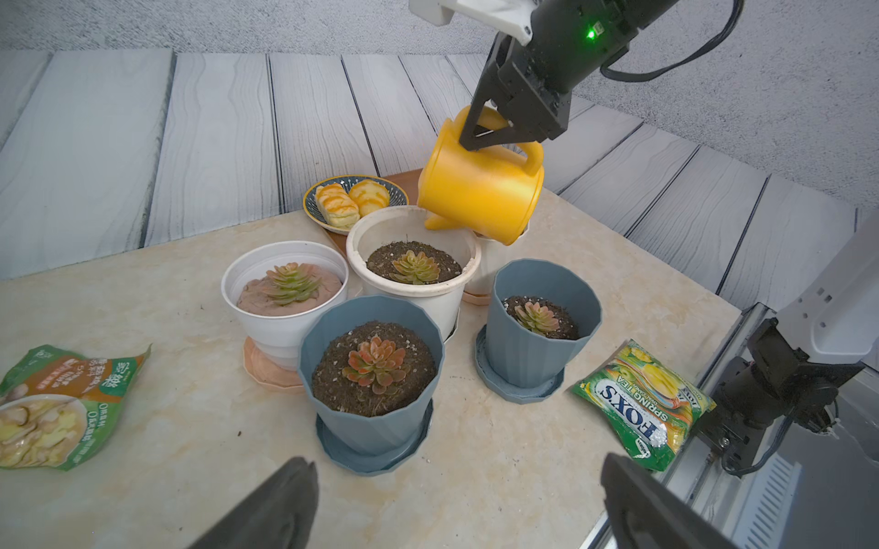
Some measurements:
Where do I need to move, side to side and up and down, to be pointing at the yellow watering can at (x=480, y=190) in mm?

right 32 mm, then up 31 mm

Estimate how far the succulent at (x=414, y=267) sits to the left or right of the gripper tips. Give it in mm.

left 44 mm

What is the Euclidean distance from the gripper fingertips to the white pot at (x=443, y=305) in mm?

271 mm

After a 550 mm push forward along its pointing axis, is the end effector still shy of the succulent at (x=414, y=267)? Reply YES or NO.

NO

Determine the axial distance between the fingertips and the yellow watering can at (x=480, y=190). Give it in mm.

266 mm

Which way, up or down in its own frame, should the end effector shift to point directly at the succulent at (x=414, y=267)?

down

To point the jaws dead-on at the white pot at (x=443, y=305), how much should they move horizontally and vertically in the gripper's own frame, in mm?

left 7 mm, then down 91 mm

